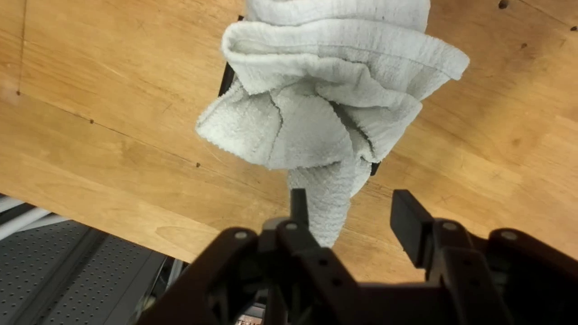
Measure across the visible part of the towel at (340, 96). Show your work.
Actual span ≈ 13.1 cm
Opposite edges: (240, 20), (398, 140)
Apparent span = sqrt((398 - 240)^2 + (140 - 20)^2) = 198 px
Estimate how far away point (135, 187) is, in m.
0.43
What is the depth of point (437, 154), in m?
0.39
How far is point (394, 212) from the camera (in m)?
0.17
